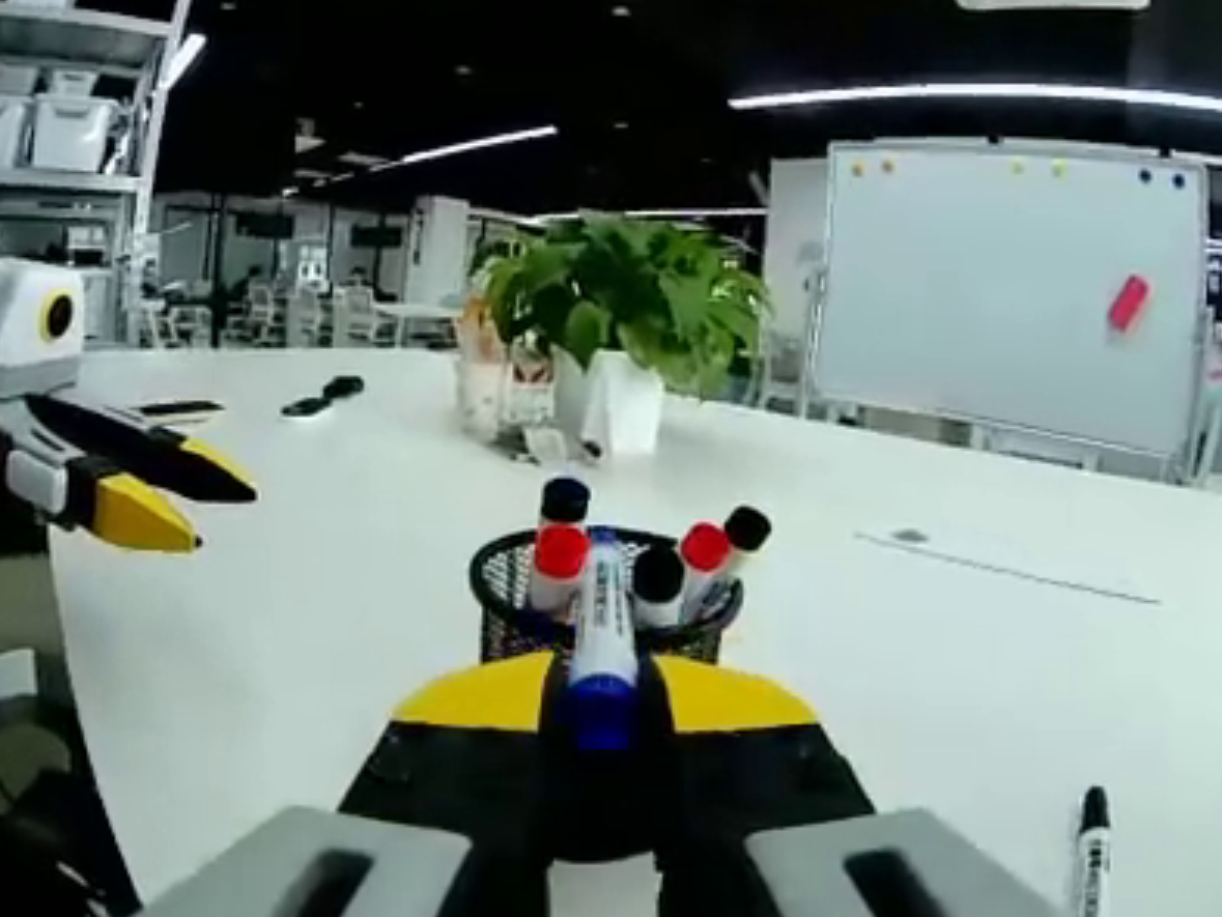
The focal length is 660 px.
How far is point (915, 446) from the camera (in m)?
0.993
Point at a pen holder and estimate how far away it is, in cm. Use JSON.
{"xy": [511, 629], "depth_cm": 18.3}
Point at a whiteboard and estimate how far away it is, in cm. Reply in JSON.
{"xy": [981, 259], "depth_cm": 118.1}
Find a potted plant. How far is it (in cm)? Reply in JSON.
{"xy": [642, 306], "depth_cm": 73.4}
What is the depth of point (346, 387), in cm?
107.9
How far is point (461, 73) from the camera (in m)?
4.506
